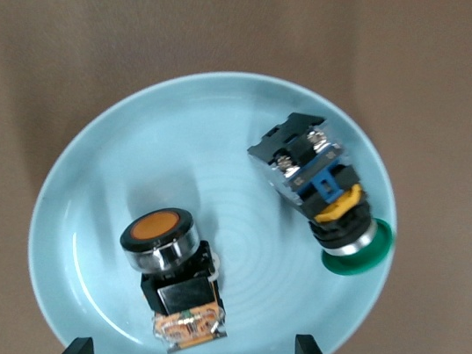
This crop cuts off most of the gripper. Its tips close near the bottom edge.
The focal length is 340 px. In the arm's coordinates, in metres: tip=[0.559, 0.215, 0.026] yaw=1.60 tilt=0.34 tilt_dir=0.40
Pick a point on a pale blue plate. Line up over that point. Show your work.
Pale blue plate: at (169, 147)
Going straight down, the gripper lands at: (195, 333)
Error right in the image ≈ -0.006 m
Error up in the image ≈ 0.087 m
Image right, in the arm's axes = (cos(yaw), sin(yaw)) = (cos(1.60), sin(1.60)) = (-0.029, 1.000)
Image up, in the arm's axes = (-sin(yaw), cos(yaw)) = (-1.000, -0.029)
Move = error right * image right + error up * image up = -0.006 * (-0.029, 1.000) + 0.087 * (-1.000, -0.029) = (-0.087, -0.009) m
Target = tip + move = (0.559, 0.215) + (-0.087, -0.009) = (0.472, 0.206) m
Length of the move = sqrt((-0.087)^2 + (-0.009)^2) = 0.087 m
Already lined up (within 0.02 m)? 0.087 >= 0.02, so no
